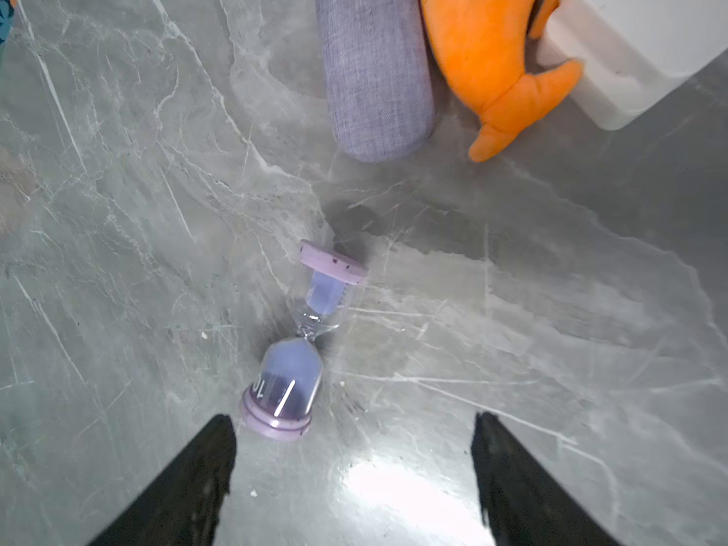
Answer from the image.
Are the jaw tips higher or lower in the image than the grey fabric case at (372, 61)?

Lower.

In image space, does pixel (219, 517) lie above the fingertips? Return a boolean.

False.

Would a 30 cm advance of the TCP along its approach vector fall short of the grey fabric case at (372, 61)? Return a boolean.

False

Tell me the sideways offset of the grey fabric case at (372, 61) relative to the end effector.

Right by 1.3 cm.

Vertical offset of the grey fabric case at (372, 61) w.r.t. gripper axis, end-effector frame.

Up by 9.2 cm.

